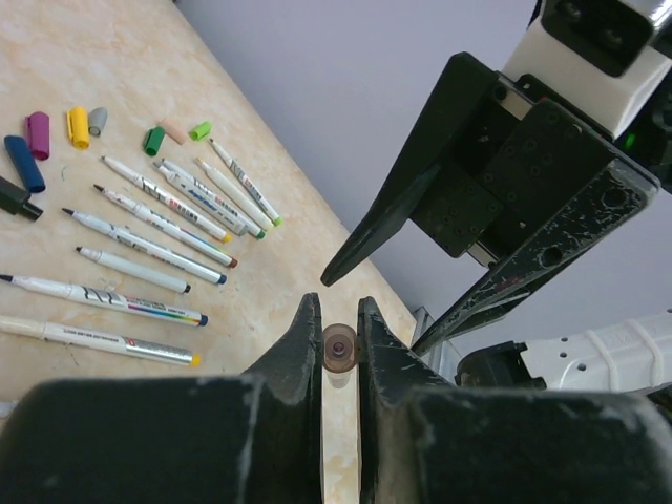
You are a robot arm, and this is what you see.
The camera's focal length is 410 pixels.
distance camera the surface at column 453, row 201 22.2 cm
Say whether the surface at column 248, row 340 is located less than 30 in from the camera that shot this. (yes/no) Yes
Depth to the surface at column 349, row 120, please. 70.5 cm
